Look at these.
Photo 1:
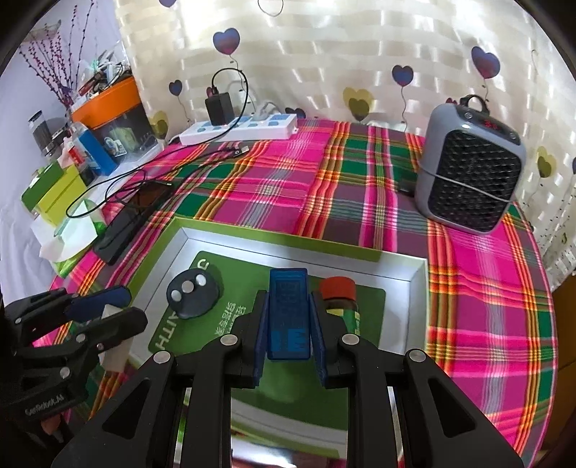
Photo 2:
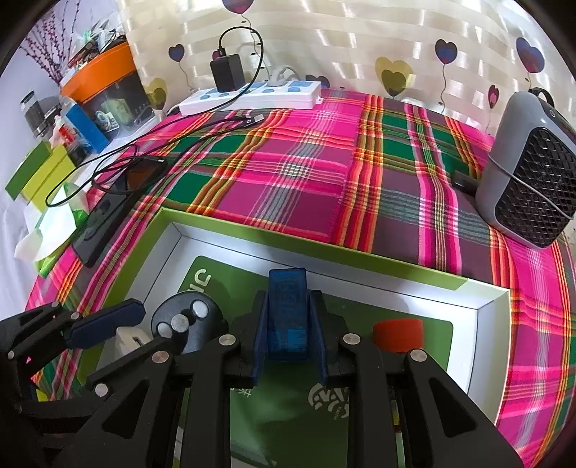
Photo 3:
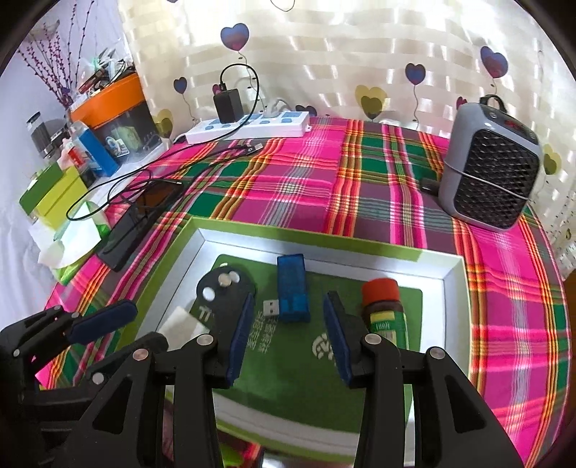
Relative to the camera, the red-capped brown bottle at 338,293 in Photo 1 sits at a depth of 14.5 cm.
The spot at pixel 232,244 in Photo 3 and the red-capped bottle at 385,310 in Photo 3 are 14.8 cm apart.
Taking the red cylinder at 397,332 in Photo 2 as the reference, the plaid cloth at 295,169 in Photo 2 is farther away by 10.9 cm.
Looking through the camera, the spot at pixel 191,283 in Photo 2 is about 14.5 cm away.
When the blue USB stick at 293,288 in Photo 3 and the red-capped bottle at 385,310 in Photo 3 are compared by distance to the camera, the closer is the red-capped bottle.
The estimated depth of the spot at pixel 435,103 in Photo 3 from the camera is 28.9 cm.
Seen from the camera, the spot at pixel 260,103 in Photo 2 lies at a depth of 29.0 cm.
